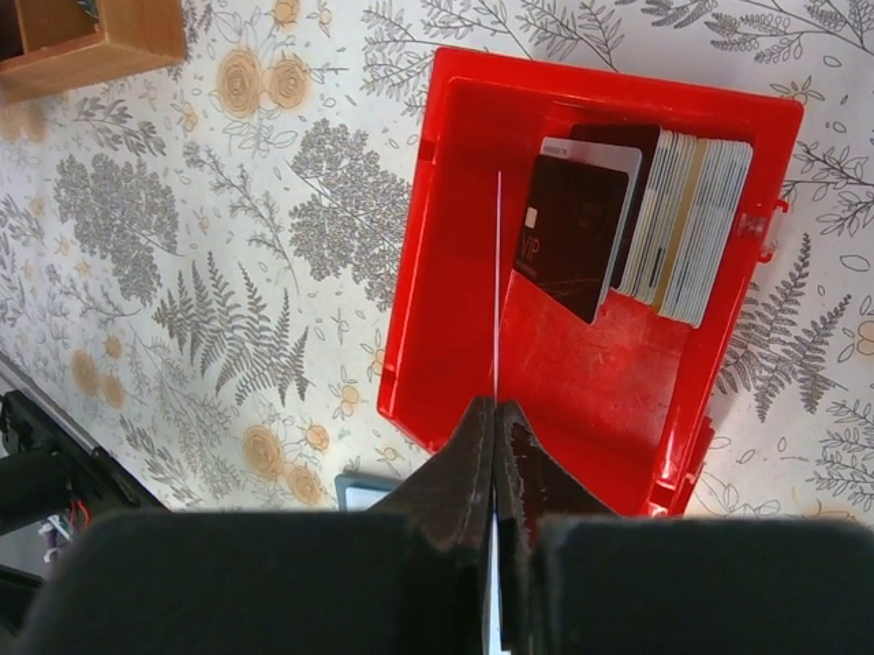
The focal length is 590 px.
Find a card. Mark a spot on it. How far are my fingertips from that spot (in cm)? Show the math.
Where the fingertips would meet: pixel (497, 407), depth: about 14.9 cm
Card: pixel (576, 198), depth: about 22.6 cm
Ahead = object depth - fingertip depth = 22.6 - 14.9 = 7.7 cm
Right of the fingertips: about 3.0 cm
Down from the fingertips: about -7.0 cm
Total distance = sqrt(ahead^2 + right^2 + down^2) = sqrt(7.7^2 + 3.0^2 + (-7.0)^2) = 10.8 cm
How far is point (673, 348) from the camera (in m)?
0.257
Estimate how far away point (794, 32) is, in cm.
21.7
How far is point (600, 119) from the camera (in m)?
0.218
